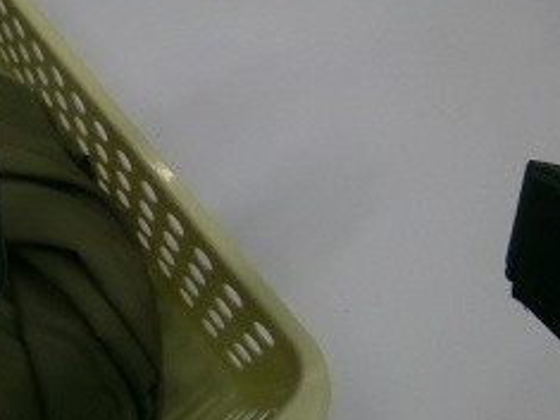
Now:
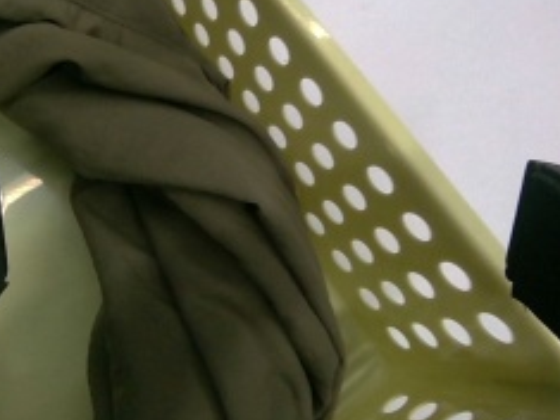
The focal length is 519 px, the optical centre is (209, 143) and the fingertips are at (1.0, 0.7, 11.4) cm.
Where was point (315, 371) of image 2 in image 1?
[134, 384]
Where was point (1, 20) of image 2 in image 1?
out of view
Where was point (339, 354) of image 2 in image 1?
[155, 368]
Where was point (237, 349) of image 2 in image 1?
[66, 370]
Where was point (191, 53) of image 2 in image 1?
[55, 137]
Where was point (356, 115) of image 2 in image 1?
[178, 211]
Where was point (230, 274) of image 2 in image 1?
[67, 311]
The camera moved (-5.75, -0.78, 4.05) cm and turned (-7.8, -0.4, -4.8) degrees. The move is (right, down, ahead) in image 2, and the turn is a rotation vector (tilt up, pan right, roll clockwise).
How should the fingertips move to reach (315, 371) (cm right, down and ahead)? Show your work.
Same point in image 1: (134, 384)
Lens distortion: small
With the camera's turn undone = (134, 384) rotated by (7.8, 0.4, 4.8) degrees = (125, 296)
Disparity in x = 125 - 315 = -190 px
Pixels from centre = 125 - 209 = -84 px
Depth = (focal length × move right - pixels from centre × move ahead) / disparity = (519 × (-5.75) - (-84) × 4.05) / (-190) = (-2984.25 - (-340.2)) / (-190) = -2644.05 / (-190) = 13.9 cm
Right of the camera = (x - centre x) × depth / focal length = (315 - 209) × 13.9 / 519 = 2.8 cm
Down from the camera = (y - centre y) × depth / focal length = (371 - 143) × 13.9 / 519 = 6.1 cm
Offset = (right, down, depth) - fingertips = (2.8, 6.1, 13.9) - (1.0, 0.7, 11.4) = (1.8, 5.4, 2.5) cm
If I closed now, would that point be between the fingertips? no
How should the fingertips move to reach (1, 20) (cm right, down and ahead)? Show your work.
Same point in image 1: out of view, so can't triangulate
Depth by eye ≈ 16.1 cm
Right of the camera = (x - centre x) × depth / focal length = (1 - 209) × 16.1 / 519 = -6.5 cm
Down from the camera = (y - centre y) × depth / focal length = (20 - 143) × 16.1 / 519 = -3.8 cm
Offset = (right, down, depth) - fingertips = (-6.5, -3.8, 16.1) - (1.0, 0.7, 11.4) = (-7.5, -4.5, 4.7) cm
If I closed now, would that point be between the fingertips? no
